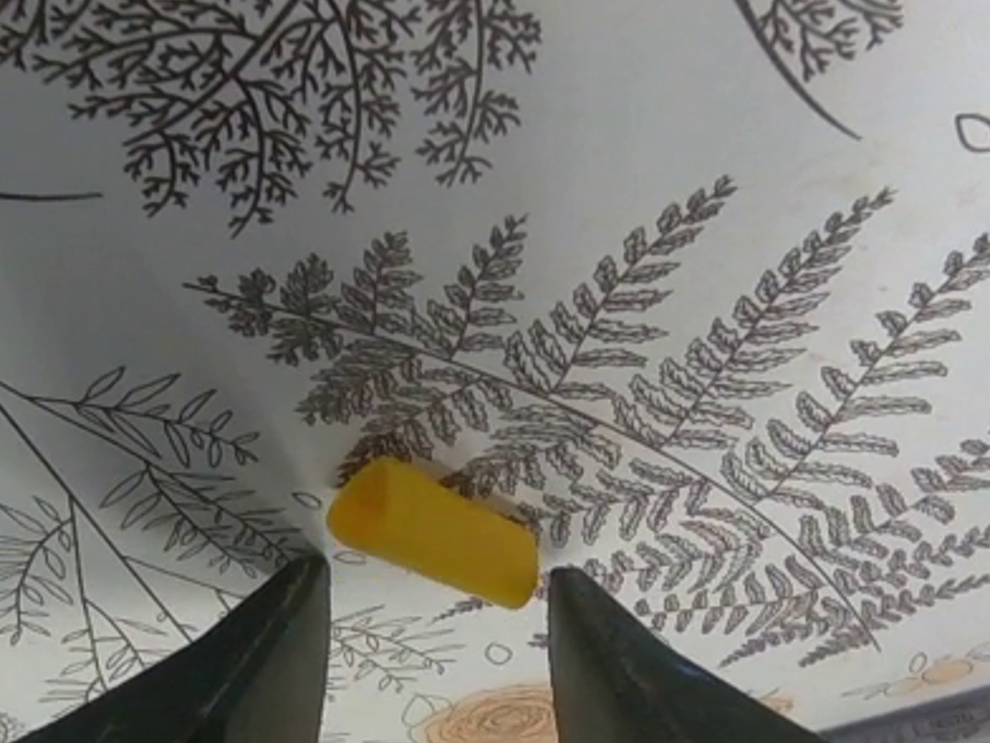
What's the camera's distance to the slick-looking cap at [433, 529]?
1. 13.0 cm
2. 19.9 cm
1.
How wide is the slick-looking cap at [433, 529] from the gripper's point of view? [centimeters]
1.1 cm
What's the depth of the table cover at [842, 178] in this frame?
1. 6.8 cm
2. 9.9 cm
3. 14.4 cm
2.
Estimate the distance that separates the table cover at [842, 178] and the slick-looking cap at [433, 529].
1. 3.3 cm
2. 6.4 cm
2.
